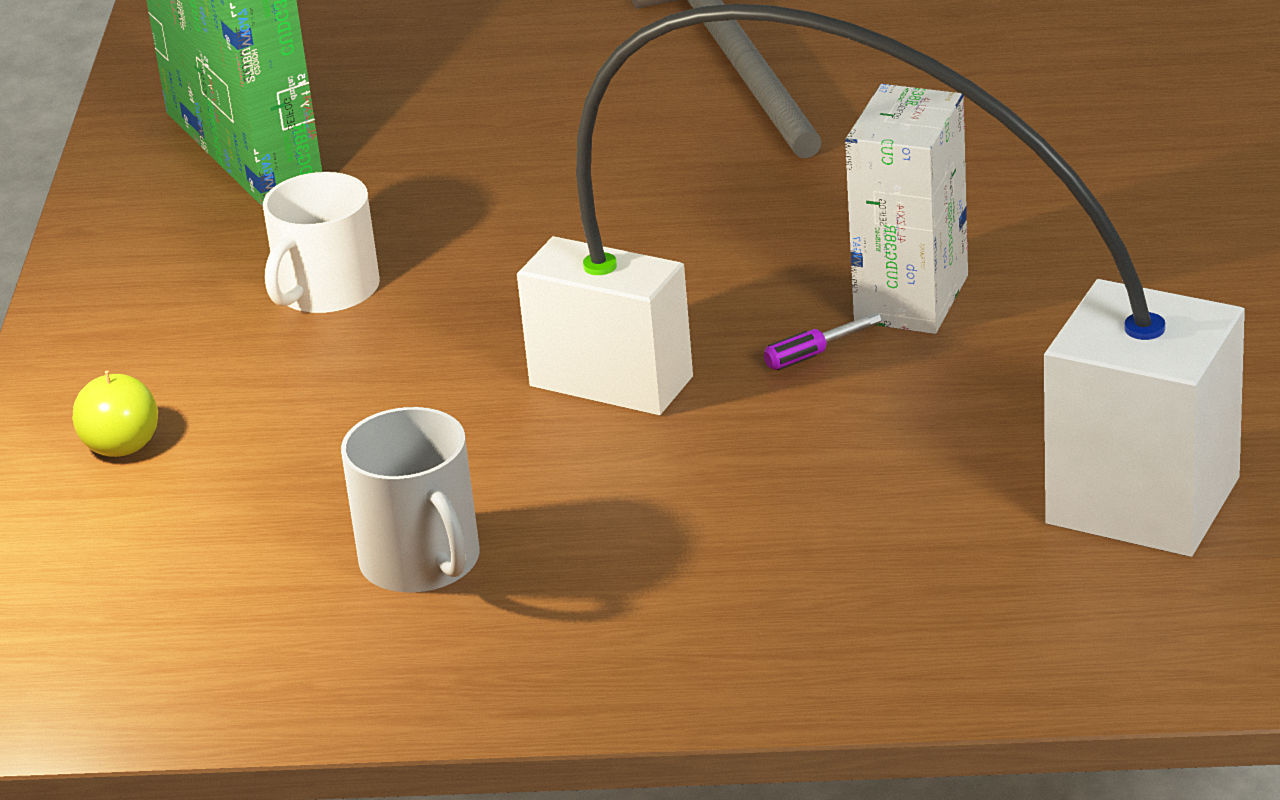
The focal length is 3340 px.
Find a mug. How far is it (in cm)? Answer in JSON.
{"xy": [320, 243], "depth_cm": 259.1}
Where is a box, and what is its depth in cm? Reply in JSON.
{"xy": [907, 206], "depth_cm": 247.7}
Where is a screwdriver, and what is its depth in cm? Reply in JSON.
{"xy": [811, 343], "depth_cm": 250.8}
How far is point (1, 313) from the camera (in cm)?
384.6
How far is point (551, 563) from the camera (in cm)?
233.3
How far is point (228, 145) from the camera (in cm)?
279.0
